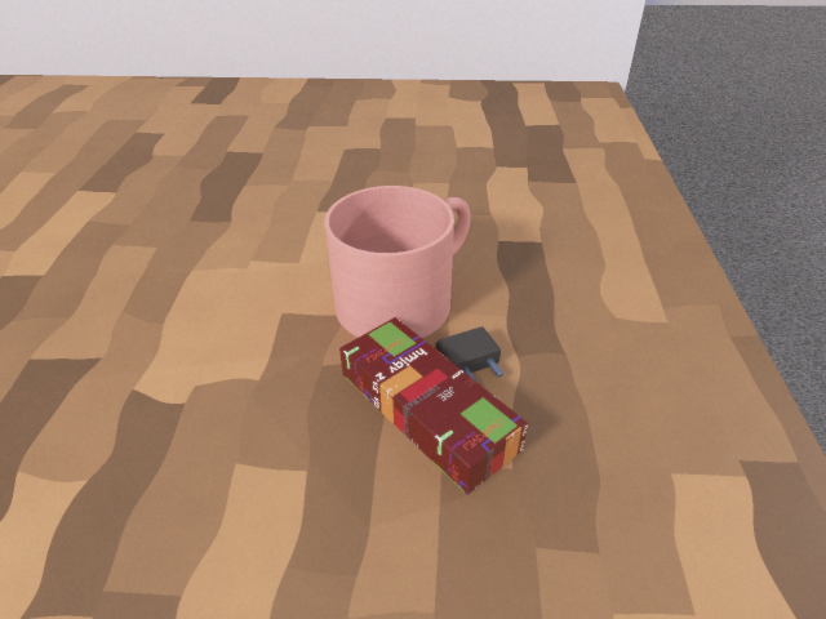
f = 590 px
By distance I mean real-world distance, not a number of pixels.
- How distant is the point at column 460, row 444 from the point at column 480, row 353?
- 8.4 cm
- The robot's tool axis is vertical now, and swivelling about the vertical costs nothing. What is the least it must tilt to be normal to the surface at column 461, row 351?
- 0°
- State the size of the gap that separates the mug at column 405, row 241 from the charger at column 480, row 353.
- 2.0 cm
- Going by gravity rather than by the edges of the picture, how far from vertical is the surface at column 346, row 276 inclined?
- 0°
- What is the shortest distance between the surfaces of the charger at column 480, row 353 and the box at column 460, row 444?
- 0.7 cm
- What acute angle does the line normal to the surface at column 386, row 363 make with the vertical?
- 0°
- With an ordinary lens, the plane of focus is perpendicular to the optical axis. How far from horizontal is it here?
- 49°
